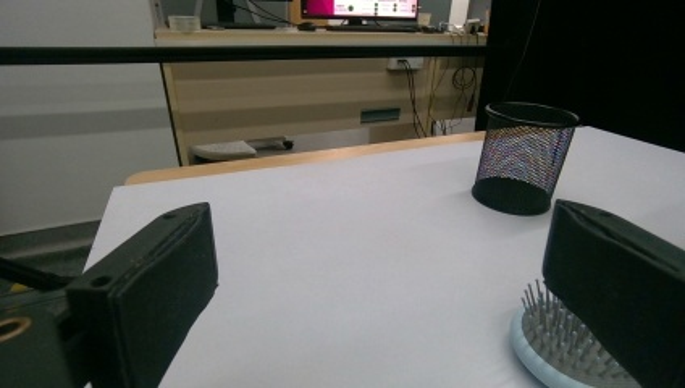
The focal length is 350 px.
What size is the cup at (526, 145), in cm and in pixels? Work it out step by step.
True size: about 12.5 cm
Opposite edges: (515, 214), (534, 104)
Size in pixels = sqrt((534 - 515)^2 + (214 - 104)^2) = 112 px
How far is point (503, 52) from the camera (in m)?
1.426
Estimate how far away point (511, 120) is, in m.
0.327
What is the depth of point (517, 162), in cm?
34.2
